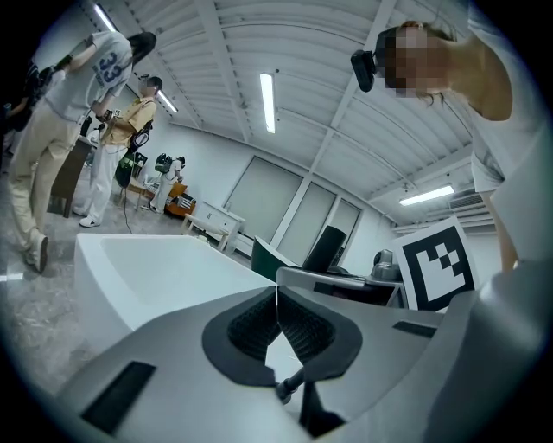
- camera proximity the spot at pixel (279, 196) vs the spot at pixel (263, 242): spot at pixel (263, 242)
- real distance the spot at pixel (279, 196) to the spot at pixel (345, 226) (meters): 1.96
- the spot at pixel (193, 221) depth (from camera) (meters): 0.90
- distance from camera to the spot at pixel (298, 158) (meters): 3.18
- the spot at pixel (263, 242)–the spot at pixel (307, 191) distance (meters): 1.97
- the spot at pixel (307, 191) camera range (meters): 3.37
